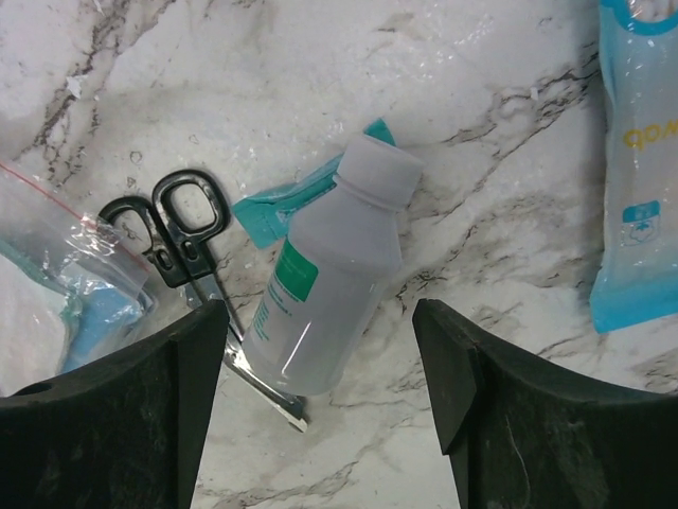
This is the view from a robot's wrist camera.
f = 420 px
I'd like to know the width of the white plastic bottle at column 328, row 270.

4.1 centimetres

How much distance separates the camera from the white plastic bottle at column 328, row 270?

14.5 centimetres

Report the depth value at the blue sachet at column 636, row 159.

15.5 centimetres

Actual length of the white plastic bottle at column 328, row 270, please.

10.1 centimetres

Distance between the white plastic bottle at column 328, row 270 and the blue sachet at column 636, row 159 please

12.3 centimetres

